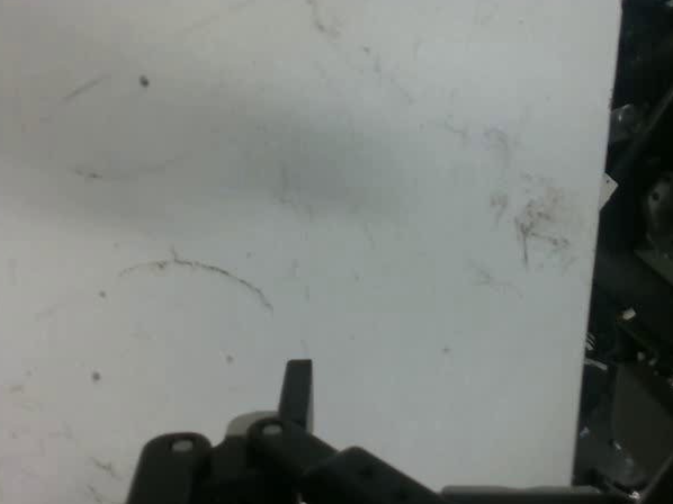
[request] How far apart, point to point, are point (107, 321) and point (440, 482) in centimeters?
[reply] 17.4 cm.
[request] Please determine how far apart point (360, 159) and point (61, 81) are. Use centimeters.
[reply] 13.5 cm.
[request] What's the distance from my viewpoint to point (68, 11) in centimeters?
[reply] 29.6 cm.
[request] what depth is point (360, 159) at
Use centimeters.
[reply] 32.2 cm.
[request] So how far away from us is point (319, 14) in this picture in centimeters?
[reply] 31.8 cm.
